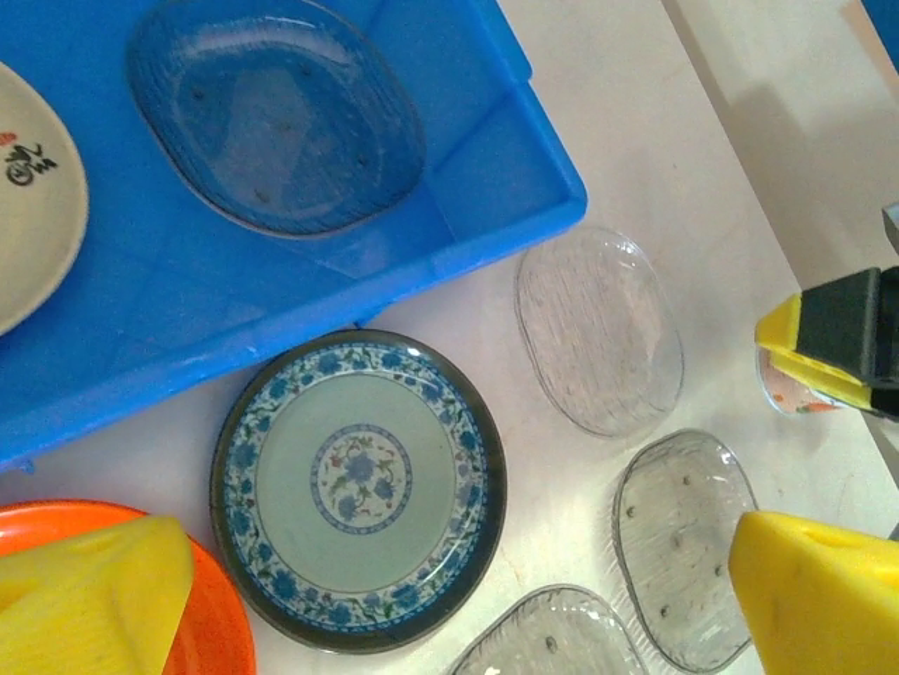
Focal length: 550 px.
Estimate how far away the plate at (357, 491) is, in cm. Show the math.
Actual size: about 14.9 cm
Edges: (211, 491), (504, 491)
Apparent size = 504 - 211 = 293 px
Distance from the camera = focal length * actual size / apparent size = 550 * 14.9 / 293 = 28.0 cm
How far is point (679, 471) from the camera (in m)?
0.393
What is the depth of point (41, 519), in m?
0.199
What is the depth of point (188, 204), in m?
0.267
